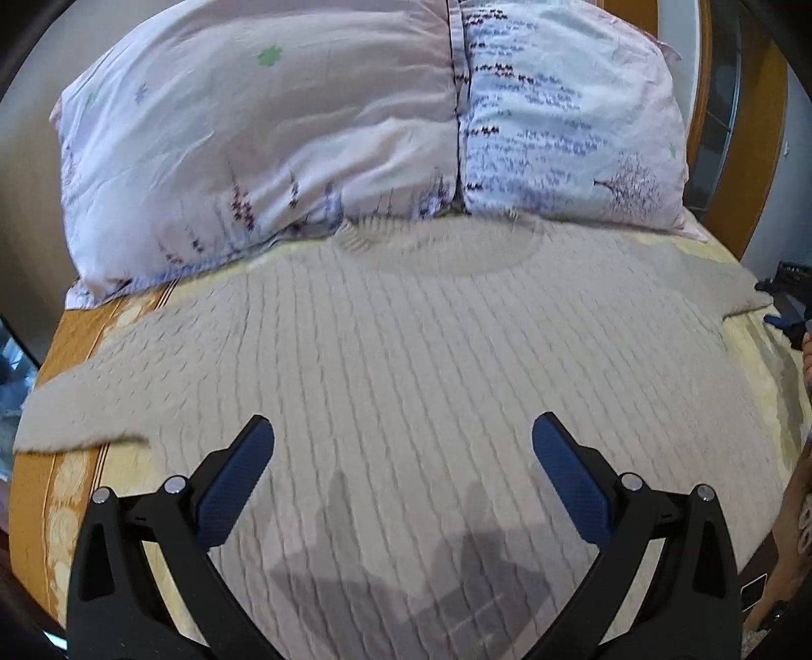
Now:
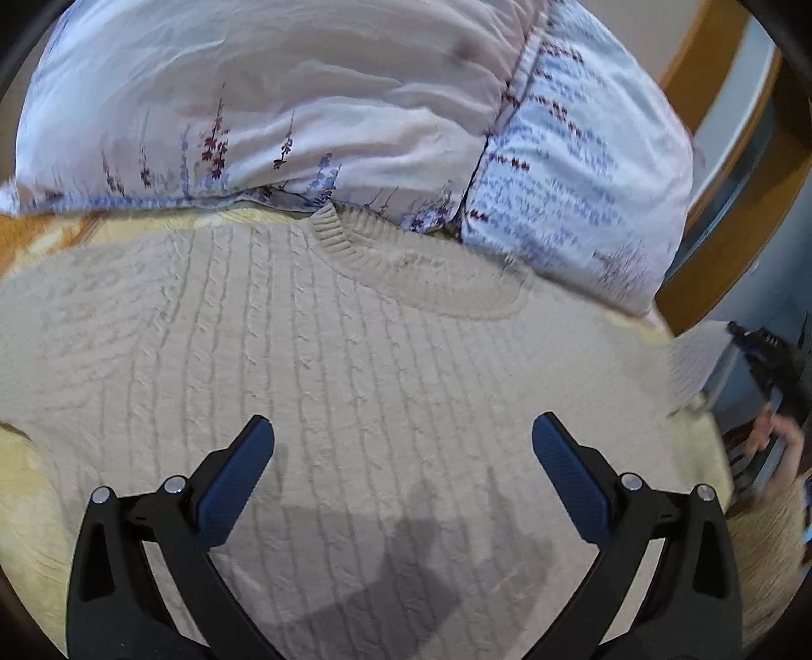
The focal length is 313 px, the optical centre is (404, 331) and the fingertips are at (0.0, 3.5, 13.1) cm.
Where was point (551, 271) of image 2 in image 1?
[561, 212]
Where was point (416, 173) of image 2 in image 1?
[402, 172]
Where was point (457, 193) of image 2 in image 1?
[448, 174]
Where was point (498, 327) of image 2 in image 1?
[518, 275]
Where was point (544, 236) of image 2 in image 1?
[537, 182]
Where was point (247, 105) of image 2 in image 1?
[253, 170]
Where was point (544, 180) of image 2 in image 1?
[516, 135]
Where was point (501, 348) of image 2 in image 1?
[526, 294]
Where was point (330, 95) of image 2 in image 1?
[311, 139]
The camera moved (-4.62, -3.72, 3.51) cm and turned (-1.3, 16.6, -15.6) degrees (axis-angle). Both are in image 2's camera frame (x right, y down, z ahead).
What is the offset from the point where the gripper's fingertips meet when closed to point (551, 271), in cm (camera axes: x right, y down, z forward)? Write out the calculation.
Match in image 1: (561, 212)
Lens distortion: too large to triangulate
Depth by eye ≈ 31.7 cm
Right of the camera ≈ 16.4 cm
Down from the camera ≈ -6.8 cm
Offset = (right, down, depth) - fingertips = (16.4, -6.8, 31.7) - (0.0, 3.5, 13.1) = (16.4, -10.3, 18.6) cm
Between the fingers? no
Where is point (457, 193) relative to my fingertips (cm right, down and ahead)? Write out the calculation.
Match in image 1: (448, 174)
Lens distortion: too large to triangulate
Depth by eye ≈ 27.3 cm
Right of the camera ≈ 5.0 cm
Down from the camera ≈ -13.1 cm
Offset = (right, down, depth) - fingertips = (5.0, -13.1, 27.3) - (0.0, 3.5, 13.1) = (5.0, -16.6, 14.2) cm
Between the fingers? no
